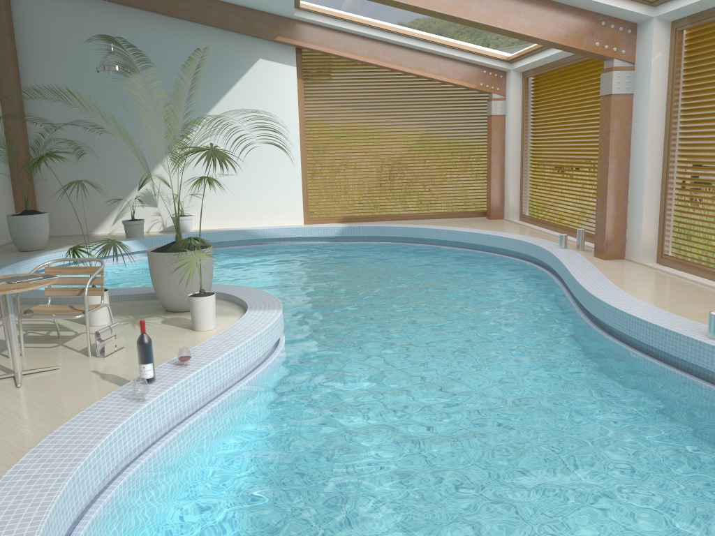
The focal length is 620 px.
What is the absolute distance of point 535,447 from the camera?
12.7 ft

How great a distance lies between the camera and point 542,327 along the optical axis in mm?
6349

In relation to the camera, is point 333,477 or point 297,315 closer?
point 333,477

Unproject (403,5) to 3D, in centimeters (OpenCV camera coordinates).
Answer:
(57, -325, 769)

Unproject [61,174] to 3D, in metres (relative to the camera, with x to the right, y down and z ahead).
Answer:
(-6.02, -1.89, 12.58)

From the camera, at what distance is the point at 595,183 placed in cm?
1694

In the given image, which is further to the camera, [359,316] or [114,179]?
[114,179]

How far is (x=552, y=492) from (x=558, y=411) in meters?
1.09

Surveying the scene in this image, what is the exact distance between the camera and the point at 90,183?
18.5ft

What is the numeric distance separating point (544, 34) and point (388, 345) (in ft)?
15.2

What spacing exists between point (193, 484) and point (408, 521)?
127 cm

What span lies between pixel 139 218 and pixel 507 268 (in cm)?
774

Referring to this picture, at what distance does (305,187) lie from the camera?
43.6 feet

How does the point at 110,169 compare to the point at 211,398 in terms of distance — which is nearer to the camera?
the point at 211,398

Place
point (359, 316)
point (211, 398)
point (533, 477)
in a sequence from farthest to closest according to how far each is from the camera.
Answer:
point (359, 316) → point (211, 398) → point (533, 477)

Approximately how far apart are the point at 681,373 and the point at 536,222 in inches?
292

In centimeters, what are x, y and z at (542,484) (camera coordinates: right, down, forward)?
(103, 120, 345)

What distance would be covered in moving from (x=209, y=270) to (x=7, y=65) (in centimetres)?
839

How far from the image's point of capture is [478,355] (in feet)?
18.3

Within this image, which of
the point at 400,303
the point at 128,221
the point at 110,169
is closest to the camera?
the point at 400,303

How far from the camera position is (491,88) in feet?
42.0

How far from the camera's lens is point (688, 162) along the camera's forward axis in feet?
25.4

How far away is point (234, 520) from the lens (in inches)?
126
